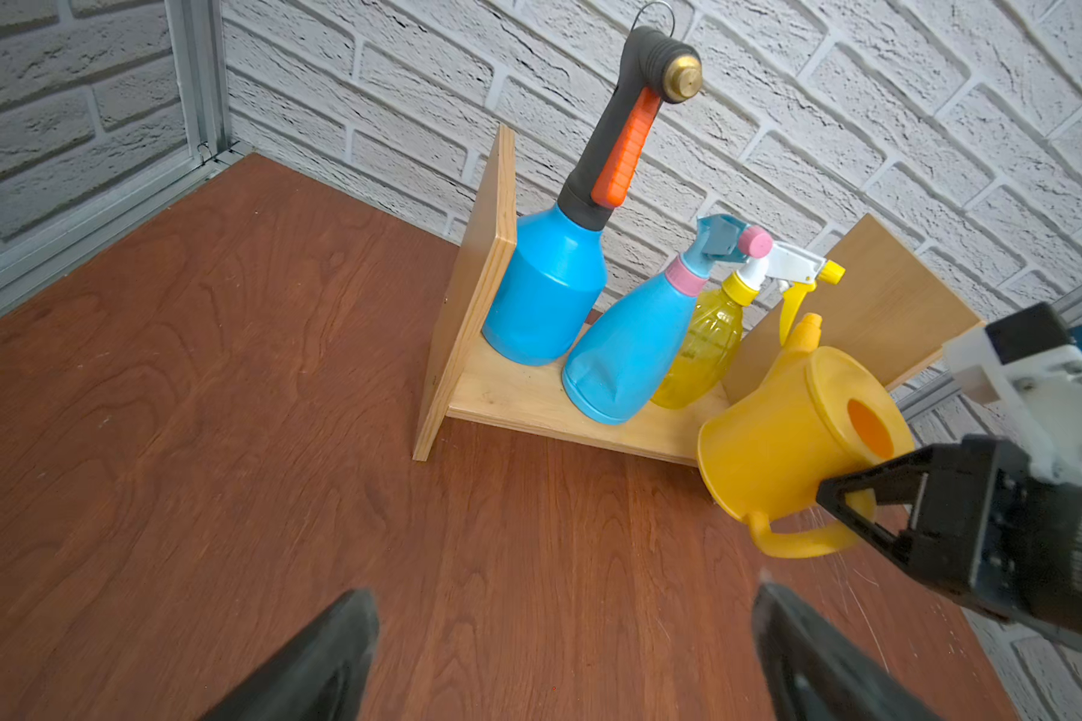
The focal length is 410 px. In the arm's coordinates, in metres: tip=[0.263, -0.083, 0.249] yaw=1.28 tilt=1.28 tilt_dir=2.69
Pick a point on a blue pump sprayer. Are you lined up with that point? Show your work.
Blue pump sprayer: pixel (623, 356)
Spot straight below the gripper: (392, 719)
Offset right in the picture ≈ 0.099 m
Offset up in the picture ≈ 0.210 m
Picture right, in the arm's axes = (cos(yaw), sin(yaw)) = (cos(1.28), sin(1.28)) = (0.287, 0.958)
Picture up, in the arm's axes = (-sin(yaw), cos(yaw)) = (-0.958, 0.287)
Move = offset right · picture right + offset up · picture up = 0.099 · (0.287, 0.958) + 0.210 · (-0.958, 0.287) = (-0.173, 0.155) m
Target = tip + move = (0.263, -0.083) + (-0.173, 0.155) = (0.090, 0.072) m
Distance to move = √((-0.173)² + 0.155²) = 0.232 m
Lined up (within 0.02 m)? 0.232 ≥ 0.02, so no
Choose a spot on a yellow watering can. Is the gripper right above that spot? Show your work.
Yellow watering can: pixel (819, 424)
Spot straight below the gripper: (392, 719)
Offset right in the picture ≈ 0.198 m
Offset up in the picture ≈ 0.131 m
Picture right, in the arm's axes = (cos(yaw), sin(yaw)) = (cos(1.28), sin(1.28)) = (0.287, 0.958)
Picture up, in the arm's axes = (-sin(yaw), cos(yaw)) = (-0.958, 0.287)
Move = offset right · picture right + offset up · picture up = 0.198 · (0.287, 0.958) + 0.131 · (-0.958, 0.287) = (-0.069, 0.227) m
Target = tip + move = (0.263, -0.083) + (-0.069, 0.227) = (0.194, 0.144) m
Distance to move = √((-0.069)² + 0.227²) = 0.237 m
Lined up (within 0.02 m)? 0.237 ≥ 0.02, so no
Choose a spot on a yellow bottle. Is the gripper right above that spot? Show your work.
Yellow bottle: pixel (711, 343)
Spot straight below the gripper: (392, 719)
Offset right in the picture ≈ 0.189 m
Offset up in the picture ≈ 0.251 m
Picture right, in the arm's axes = (cos(yaw), sin(yaw)) = (cos(1.28), sin(1.28)) = (0.287, 0.958)
Picture up, in the arm's axes = (-sin(yaw), cos(yaw)) = (-0.958, 0.287)
Move = offset right · picture right + offset up · picture up = 0.189 · (0.287, 0.958) + 0.251 · (-0.958, 0.287) = (-0.186, 0.253) m
Target = tip + move = (0.263, -0.083) + (-0.186, 0.253) = (0.077, 0.170) m
Distance to move = √((-0.186)² + 0.253²) = 0.314 m
Lined up (within 0.02 m)? 0.314 ≥ 0.02, so no
